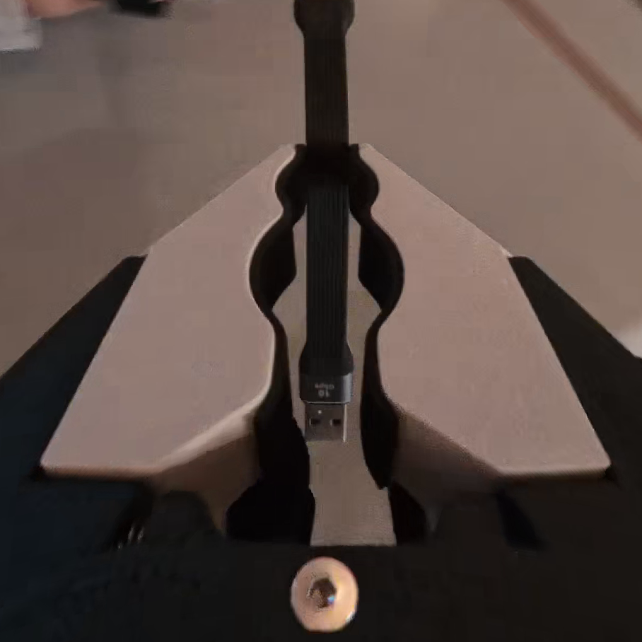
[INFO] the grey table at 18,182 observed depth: 30cm
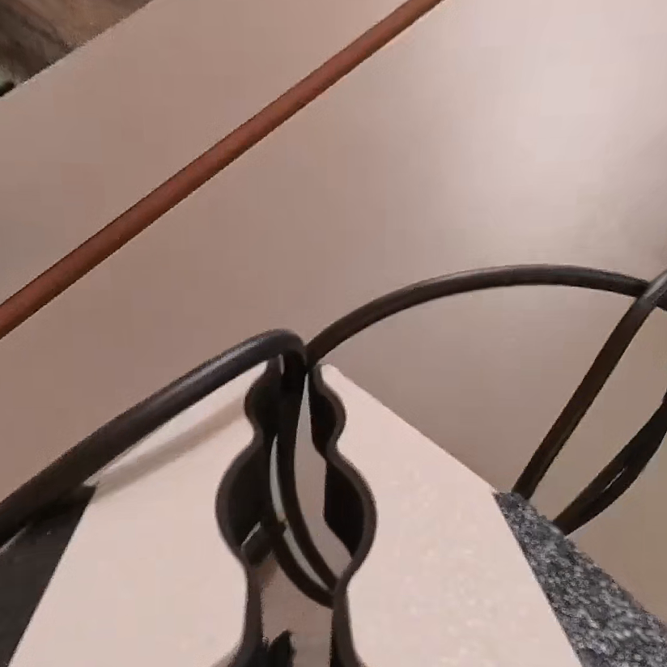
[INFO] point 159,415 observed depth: 10cm
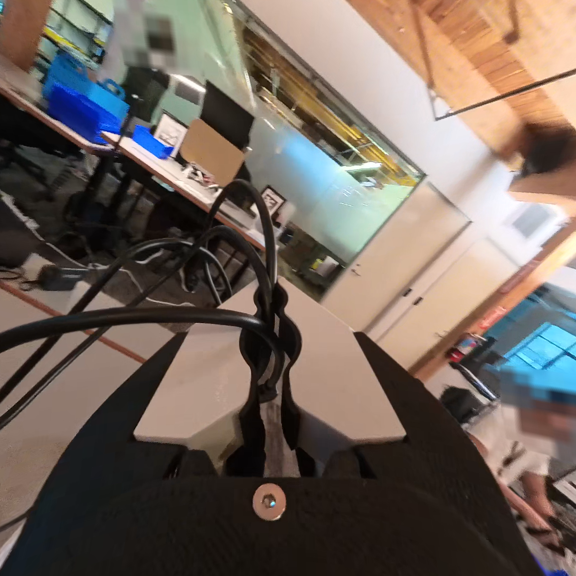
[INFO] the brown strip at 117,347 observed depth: 67cm
